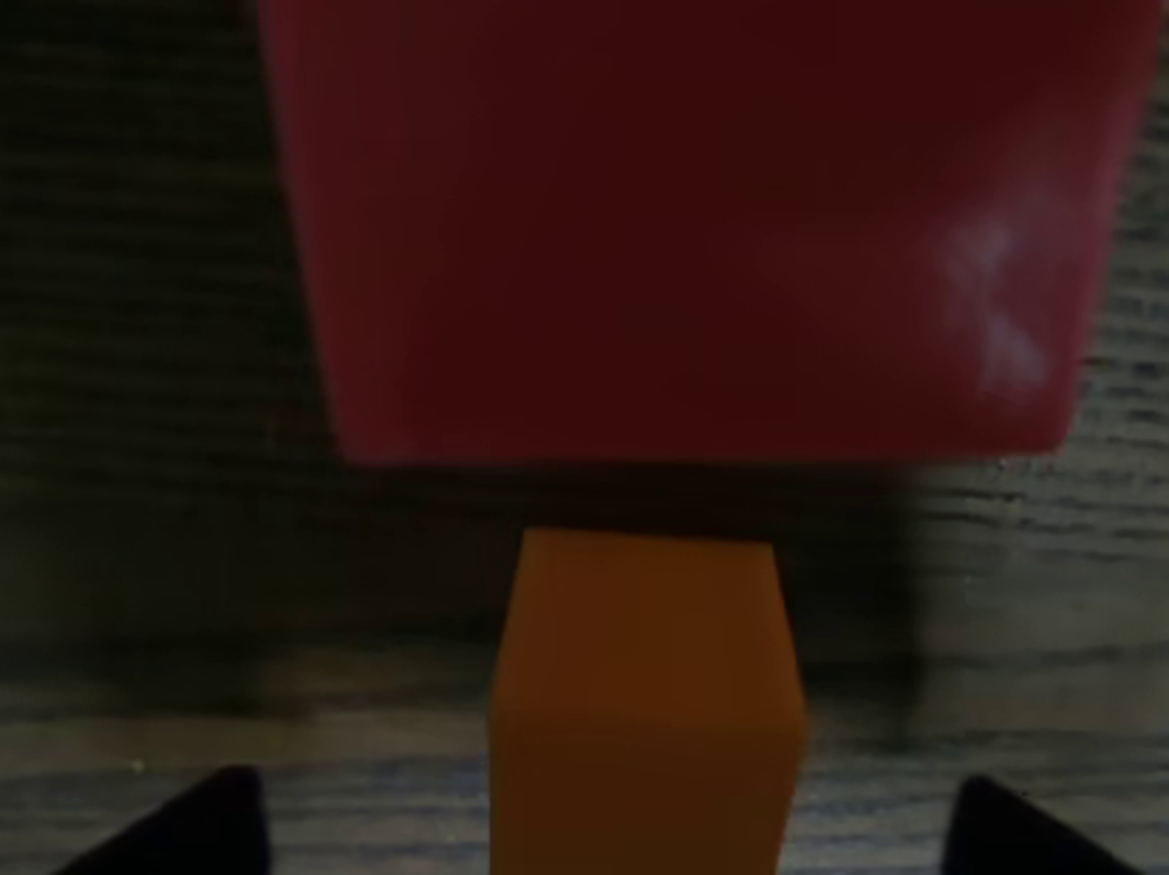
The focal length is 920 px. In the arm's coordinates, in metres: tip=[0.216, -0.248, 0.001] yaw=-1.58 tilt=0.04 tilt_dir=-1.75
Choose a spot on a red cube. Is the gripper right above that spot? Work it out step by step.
Red cube: pixel (700, 222)
Going straight down, the gripper lands at: (595, 831)
Gap right in the picture ≈ 0.007 m
Gap up in the picture ≈ 0.065 m
Picture right, in the arm's axes = (cos(yaw), sin(yaw)) = (cos(-1.58), sin(-1.58)) = (-0.009, -1.000)
Picture up, in the arm's axes = (-sin(yaw), cos(yaw)) = (1.000, -0.009)
Move = gap right · picture right + gap up · picture up = 0.007 · (-0.009, -1.000) + 0.065 · (1.000, -0.009) = (0.065, -0.008) m
New position = tip + move = (0.216, -0.248) + (0.065, -0.008) = (0.281, -0.256) m
Length of the move = √(0.065² + (-0.008)²) = 0.065 m
Lined up (within 0.02 m)? 0.065 ≥ 0.02, so no
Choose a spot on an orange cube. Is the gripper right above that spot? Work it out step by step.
Orange cube: pixel (649, 723)
Going straight down, the gripper lands at: (595, 831)
Gap right in the picture ≈ 0.005 m
Gap up in the picture ≈ 0.027 m
Picture right, in the arm's axes = (cos(yaw), sin(yaw)) = (cos(-1.58), sin(-1.58)) = (-0.009, -1.000)
Picture up, in the arm's axes = (-sin(yaw), cos(yaw)) = (1.000, -0.009)
Move = gap right · picture right + gap up · picture up = 0.005 · (-0.009, -1.000) + 0.027 · (1.000, -0.009) = (0.027, -0.005) m
New position = tip + move = (0.216, -0.248) + (0.027, -0.005) = (0.243, -0.253) m
Length of the move = √(0.027² + (-0.005)²) = 0.027 m
Lined up (within 0.02 m)? 0.027 ≥ 0.02, so no
